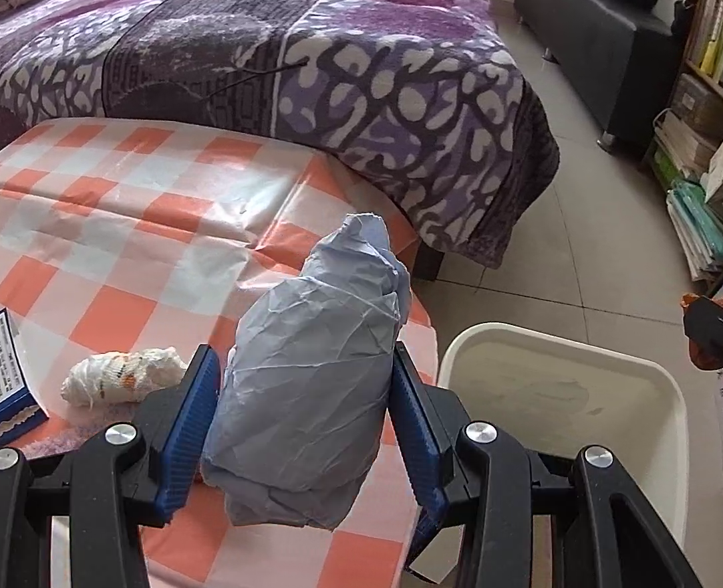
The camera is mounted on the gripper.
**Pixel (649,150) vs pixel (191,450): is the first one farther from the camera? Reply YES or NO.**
YES

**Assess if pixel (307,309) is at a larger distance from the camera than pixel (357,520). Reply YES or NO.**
NO

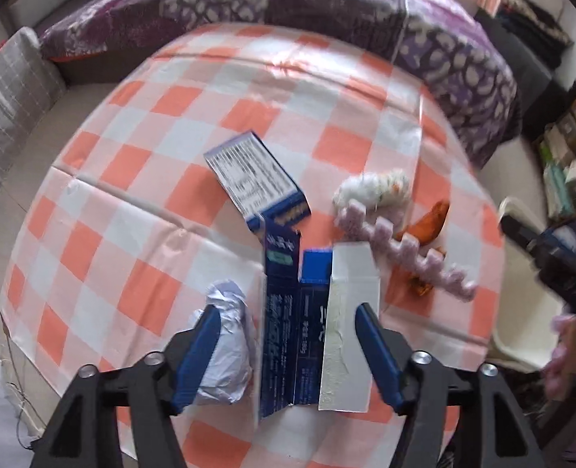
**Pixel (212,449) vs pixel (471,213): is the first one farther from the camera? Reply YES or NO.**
NO

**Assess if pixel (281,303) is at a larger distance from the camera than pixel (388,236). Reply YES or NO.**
NO

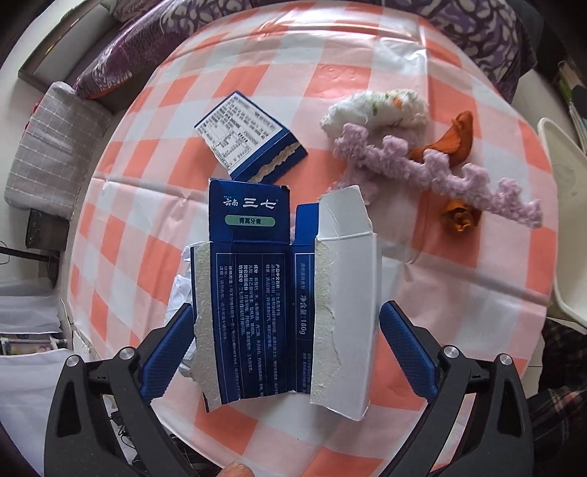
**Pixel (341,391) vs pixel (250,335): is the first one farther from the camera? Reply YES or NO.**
NO

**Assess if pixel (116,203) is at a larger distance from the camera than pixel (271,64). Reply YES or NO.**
YES

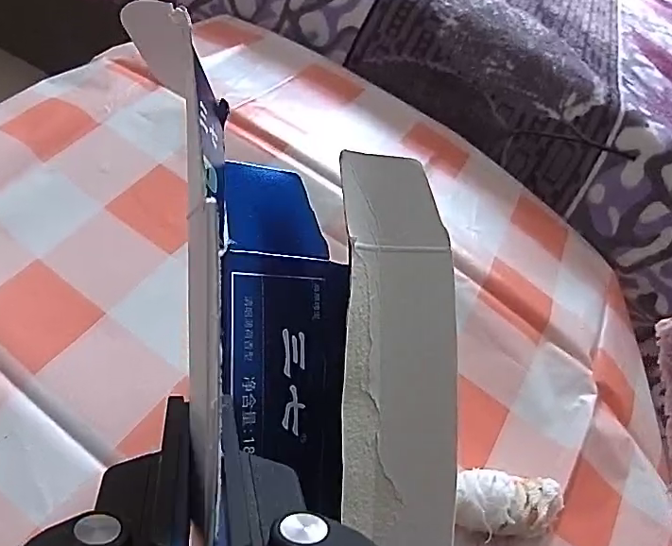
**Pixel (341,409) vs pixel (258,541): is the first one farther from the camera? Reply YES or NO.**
YES

